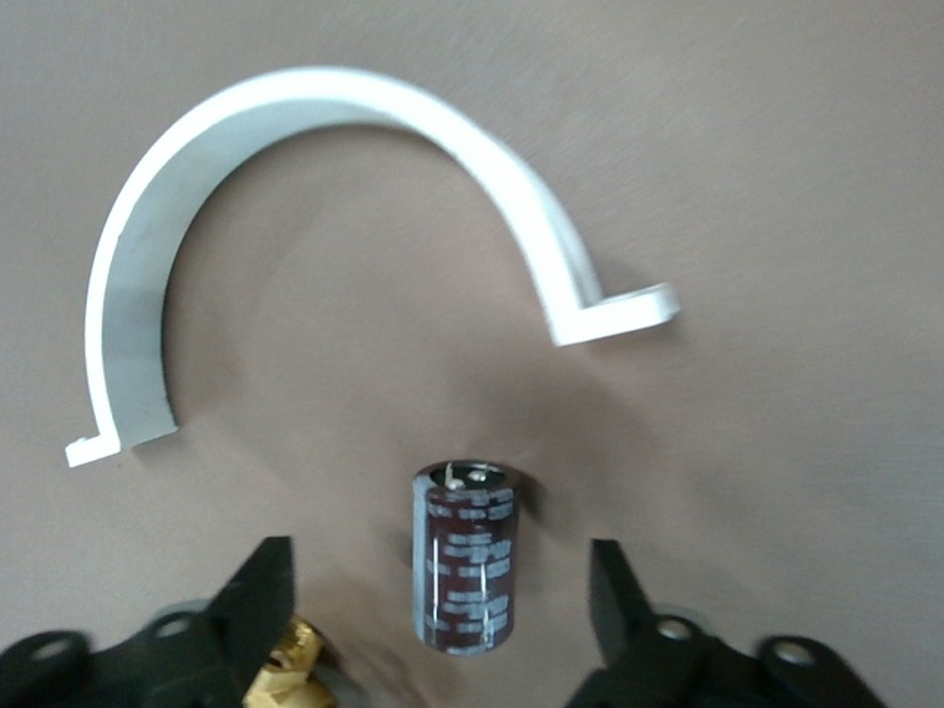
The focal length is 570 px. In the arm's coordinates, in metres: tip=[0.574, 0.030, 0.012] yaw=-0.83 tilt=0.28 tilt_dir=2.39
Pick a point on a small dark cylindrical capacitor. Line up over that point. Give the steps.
Small dark cylindrical capacitor: at (463, 497)
Where the gripper would land: (440, 576)
Offset right in the picture ≈ 0.010 m
Offset up in the picture ≈ 0.027 m
Picture right, in the arm's axes = (cos(yaw), sin(yaw)) = (cos(-0.83), sin(-0.83)) = (0.675, -0.738)
Picture up, in the arm's axes = (-sin(yaw), cos(yaw)) = (0.738, 0.675)
Move = offset right * picture right + offset up * picture up = 0.010 * (0.675, -0.738) + 0.027 * (0.738, 0.675) = (0.027, 0.011) m
Goal = tip + move = (0.574, 0.030) + (0.027, 0.011) = (0.601, 0.041) m
Length of the move = sqrt(0.027^2 + 0.011^2) = 0.029 m
Lined up to begin with (within 0.02 m)? 0.029 >= 0.02, so no
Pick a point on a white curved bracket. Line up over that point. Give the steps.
White curved bracket: at (270, 106)
Where the gripper would land: (440, 576)
Offset right in the picture ≈ -0.044 m
Offset up in the picture ≈ 0.134 m
Picture right, in the arm's axes = (cos(yaw), sin(yaw)) = (cos(-0.83), sin(-0.83)) = (0.675, -0.738)
Picture up, in the arm's axes = (-sin(yaw), cos(yaw)) = (0.738, 0.675)
Move = offset right * picture right + offset up * picture up = -0.044 * (0.675, -0.738) + 0.134 * (0.738, 0.675) = (0.069, 0.123) m
Goal = tip + move = (0.574, 0.030) + (0.069, 0.123) = (0.643, 0.153) m
Length of the move = sqrt(0.069^2 + 0.123^2) = 0.141 m
Lined up to begin with (within 0.02 m)? 0.141 >= 0.02, so no
